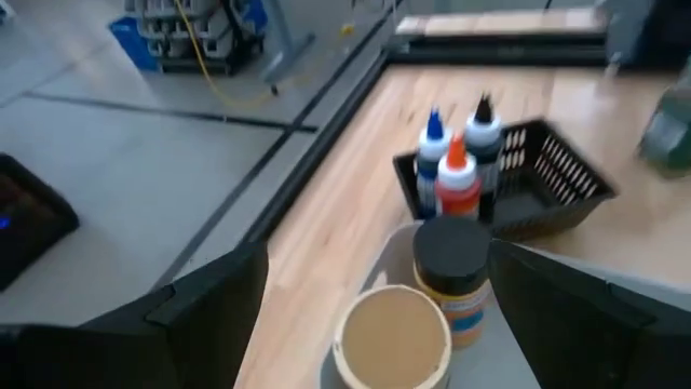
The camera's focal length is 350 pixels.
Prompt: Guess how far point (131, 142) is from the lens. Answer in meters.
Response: 2.369 m.

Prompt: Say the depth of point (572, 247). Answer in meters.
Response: 0.299 m.

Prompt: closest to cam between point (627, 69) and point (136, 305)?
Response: Point (136, 305).

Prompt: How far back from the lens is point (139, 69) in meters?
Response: 3.234 m.

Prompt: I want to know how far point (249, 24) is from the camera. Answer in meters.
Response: 2.854 m.

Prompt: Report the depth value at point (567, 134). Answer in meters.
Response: 0.388 m.

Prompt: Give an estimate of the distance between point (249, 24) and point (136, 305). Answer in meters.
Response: 3.232 m.

